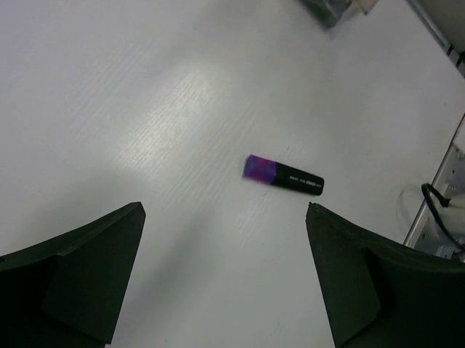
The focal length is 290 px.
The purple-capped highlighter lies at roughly 32.0 cm from the camera.
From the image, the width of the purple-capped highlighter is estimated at 2.4 cm.
